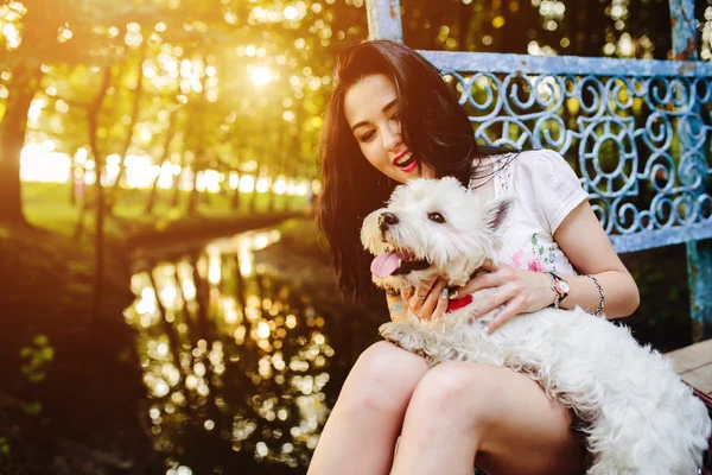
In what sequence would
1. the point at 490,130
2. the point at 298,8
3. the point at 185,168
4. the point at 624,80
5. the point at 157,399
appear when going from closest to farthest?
the point at 624,80
the point at 157,399
the point at 490,130
the point at 298,8
the point at 185,168

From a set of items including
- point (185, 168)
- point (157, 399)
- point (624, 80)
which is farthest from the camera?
point (185, 168)

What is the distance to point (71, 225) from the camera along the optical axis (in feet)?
49.5

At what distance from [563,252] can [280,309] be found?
7926mm

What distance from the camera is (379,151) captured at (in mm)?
2258

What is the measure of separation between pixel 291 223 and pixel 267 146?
390cm

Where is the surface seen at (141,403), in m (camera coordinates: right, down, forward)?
(-2.33, 1.80, 5.92)

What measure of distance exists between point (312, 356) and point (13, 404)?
3399 mm

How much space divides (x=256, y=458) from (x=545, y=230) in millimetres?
3630

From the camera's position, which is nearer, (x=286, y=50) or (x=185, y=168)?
(x=286, y=50)

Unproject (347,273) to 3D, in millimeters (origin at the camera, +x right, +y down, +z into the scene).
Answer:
(-42, 169, 2545)

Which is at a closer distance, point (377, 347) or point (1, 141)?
point (377, 347)

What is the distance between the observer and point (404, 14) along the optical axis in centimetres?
756

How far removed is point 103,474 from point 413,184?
14.2ft

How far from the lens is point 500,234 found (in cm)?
182

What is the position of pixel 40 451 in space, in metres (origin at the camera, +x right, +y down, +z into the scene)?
(-2.95, 2.00, 5.09)

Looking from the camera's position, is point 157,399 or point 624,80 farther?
point 157,399

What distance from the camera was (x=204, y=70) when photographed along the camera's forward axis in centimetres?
1580

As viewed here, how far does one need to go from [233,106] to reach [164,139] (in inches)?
175

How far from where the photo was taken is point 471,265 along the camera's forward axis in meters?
1.79

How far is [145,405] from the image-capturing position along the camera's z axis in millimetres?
5879

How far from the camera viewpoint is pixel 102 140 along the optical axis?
16016mm

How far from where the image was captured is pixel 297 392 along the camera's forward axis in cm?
590
